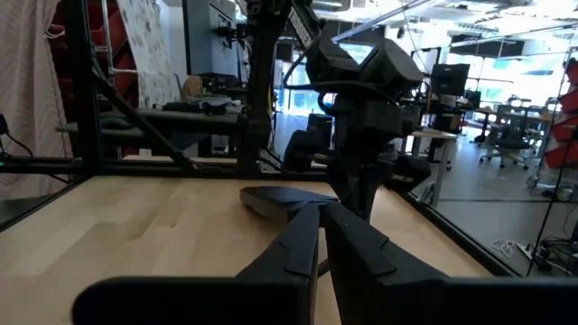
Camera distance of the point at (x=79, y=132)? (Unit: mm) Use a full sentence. Seen from the camera, the point at (x=79, y=132) lies at a depth of 670 millimeters.
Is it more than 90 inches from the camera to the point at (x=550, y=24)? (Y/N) Y
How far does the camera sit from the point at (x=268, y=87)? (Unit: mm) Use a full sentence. The point at (x=268, y=87) appears at a camera distance of 651 millimeters.
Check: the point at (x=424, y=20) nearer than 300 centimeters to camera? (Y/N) N
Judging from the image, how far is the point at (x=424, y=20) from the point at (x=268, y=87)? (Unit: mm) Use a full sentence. Between the point at (x=424, y=20) and the point at (x=268, y=87), the distance is 5703 millimeters.
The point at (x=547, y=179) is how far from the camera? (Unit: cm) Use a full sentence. The distance from the camera to the point at (x=547, y=179) is 393 centimeters.
